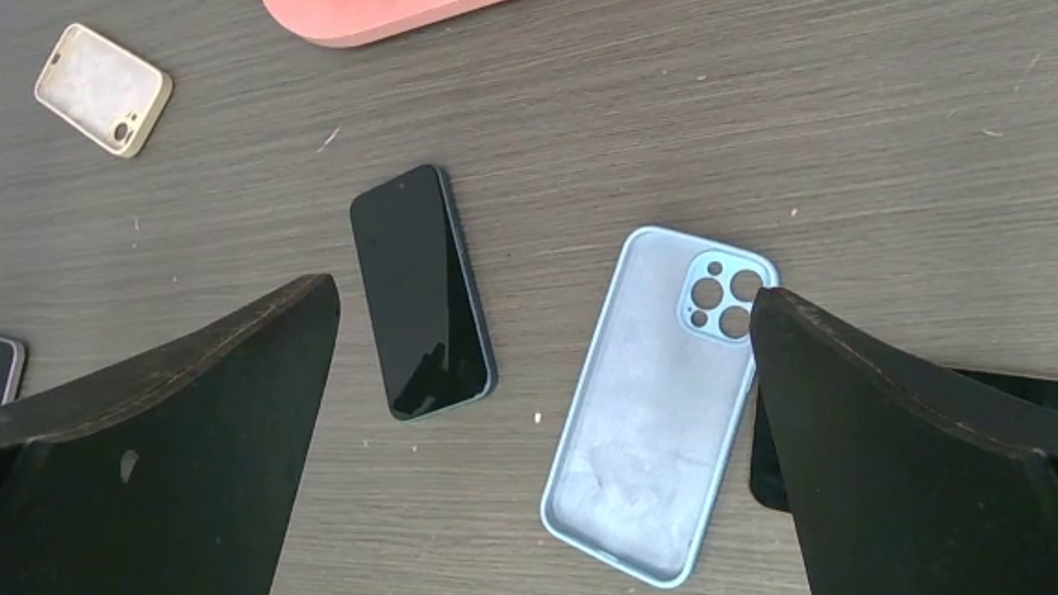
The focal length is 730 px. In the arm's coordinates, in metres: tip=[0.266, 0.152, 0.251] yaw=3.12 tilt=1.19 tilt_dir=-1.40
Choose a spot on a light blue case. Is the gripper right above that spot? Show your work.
Light blue case: pixel (664, 388)
Where the gripper would land: (750, 375)
Error right in the image ≈ -0.042 m
Error up in the image ≈ -0.006 m
Image right, in the arm's axes = (cos(yaw), sin(yaw)) = (cos(3.12), sin(3.12)) = (-1.000, 0.022)
Image up, in the arm's axes = (-sin(yaw), cos(yaw)) = (-0.022, -1.000)
Move = error right × image right + error up × image up = -0.042 × (-1.000, 0.022) + (-0.006) × (-0.022, -1.000) = (0.042, 0.005) m
New position = tip + move = (0.266, 0.152) + (0.042, 0.005) = (0.308, 0.157) m
Length of the move = √(0.042² + 0.005²) = 0.042 m
Lined up (within 0.02 m)? 0.042 ≥ 0.02, so no
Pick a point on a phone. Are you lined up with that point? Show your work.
Phone: pixel (421, 293)
Where the gripper would land: (750, 375)
Error right in the image ≈ -0.185 m
Error up in the image ≈ 0.049 m
Image right, in the arm's axes = (cos(yaw), sin(yaw)) = (cos(3.12), sin(3.12)) = (-1.000, 0.022)
Image up, in the arm's axes = (-sin(yaw), cos(yaw)) = (-0.022, -1.000)
Move = error right × image right + error up × image up = -0.185 × (-1.000, 0.022) + 0.049 × (-0.022, -1.000) = (0.184, -0.053) m
New position = tip + move = (0.266, 0.152) + (0.184, -0.053) = (0.450, 0.099) m
Length of the move = √(0.184² + (-0.053)²) = 0.191 m
Lined up (within 0.02 m)? 0.191 ≥ 0.02, so no
